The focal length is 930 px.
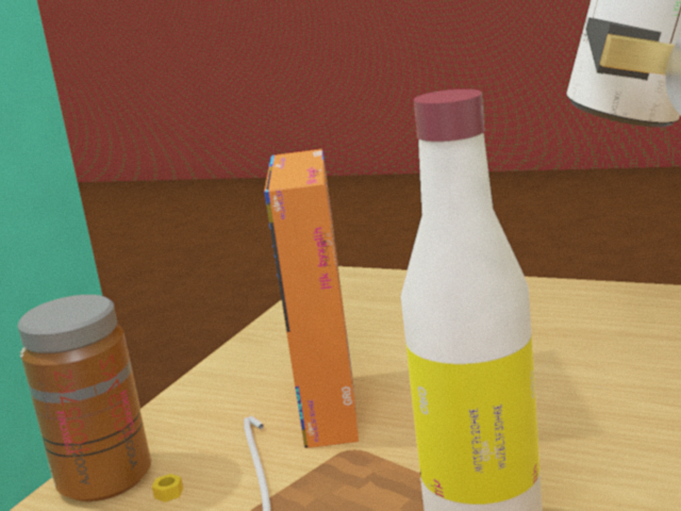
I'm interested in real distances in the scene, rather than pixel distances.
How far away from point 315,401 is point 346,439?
33 millimetres

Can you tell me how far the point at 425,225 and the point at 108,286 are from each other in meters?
2.46

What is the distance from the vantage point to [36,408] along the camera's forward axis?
550 millimetres

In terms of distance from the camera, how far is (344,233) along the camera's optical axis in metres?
2.98

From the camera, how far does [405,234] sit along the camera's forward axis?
289.5 cm

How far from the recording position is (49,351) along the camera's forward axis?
1.737 feet

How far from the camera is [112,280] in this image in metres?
2.83

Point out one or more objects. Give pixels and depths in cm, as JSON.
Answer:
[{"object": "box", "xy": [312, 297], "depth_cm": 56.0}, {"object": "jar", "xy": [84, 397], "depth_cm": 53.8}, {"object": "nut", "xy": [167, 488], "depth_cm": 55.4}, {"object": "bottle", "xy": [467, 326], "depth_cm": 41.5}]

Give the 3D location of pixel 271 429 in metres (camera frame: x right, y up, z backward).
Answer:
(-0.046, -0.116, -0.623)

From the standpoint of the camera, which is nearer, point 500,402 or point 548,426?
point 500,402

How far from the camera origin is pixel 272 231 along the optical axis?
1.791 ft

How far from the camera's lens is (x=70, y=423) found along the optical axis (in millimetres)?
541

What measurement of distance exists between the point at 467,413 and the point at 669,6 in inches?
11.68

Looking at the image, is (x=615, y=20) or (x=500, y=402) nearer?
(x=500, y=402)

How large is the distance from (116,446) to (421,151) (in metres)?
0.27

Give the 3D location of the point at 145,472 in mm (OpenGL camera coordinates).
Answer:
(-121, -134, -576)

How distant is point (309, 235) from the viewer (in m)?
0.55
